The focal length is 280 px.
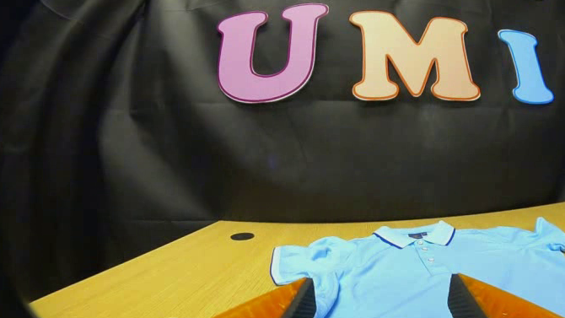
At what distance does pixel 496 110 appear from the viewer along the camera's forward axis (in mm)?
515

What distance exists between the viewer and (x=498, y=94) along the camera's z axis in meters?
0.513

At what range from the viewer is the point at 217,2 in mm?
741

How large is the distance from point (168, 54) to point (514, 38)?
107.4 cm

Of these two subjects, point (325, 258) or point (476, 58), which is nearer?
point (325, 258)

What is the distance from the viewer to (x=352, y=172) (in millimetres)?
616

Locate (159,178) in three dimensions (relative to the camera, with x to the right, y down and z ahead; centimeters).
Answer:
(-38.0, 5.8, 76.0)

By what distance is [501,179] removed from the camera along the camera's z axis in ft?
1.682

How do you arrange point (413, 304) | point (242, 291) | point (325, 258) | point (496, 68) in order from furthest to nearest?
1. point (496, 68)
2. point (325, 258)
3. point (242, 291)
4. point (413, 304)

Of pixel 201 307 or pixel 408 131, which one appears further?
pixel 408 131

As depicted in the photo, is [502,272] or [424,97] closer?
[502,272]

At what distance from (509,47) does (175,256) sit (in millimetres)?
1002

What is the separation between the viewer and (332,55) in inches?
24.89

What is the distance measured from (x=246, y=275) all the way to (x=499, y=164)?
2.107ft

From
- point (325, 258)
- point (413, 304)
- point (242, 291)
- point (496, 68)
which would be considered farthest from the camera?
point (496, 68)

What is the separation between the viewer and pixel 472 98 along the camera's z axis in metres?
0.532

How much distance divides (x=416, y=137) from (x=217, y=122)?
0.510 m

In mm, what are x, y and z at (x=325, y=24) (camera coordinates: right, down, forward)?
(86, -407, 641)

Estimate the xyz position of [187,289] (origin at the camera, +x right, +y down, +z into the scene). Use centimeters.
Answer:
(-14.6, 18.9, 31.3)

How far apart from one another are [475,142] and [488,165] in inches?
3.06

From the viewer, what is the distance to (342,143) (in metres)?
0.622

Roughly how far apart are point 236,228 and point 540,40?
107.7 cm

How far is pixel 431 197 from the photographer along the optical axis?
56.4 cm
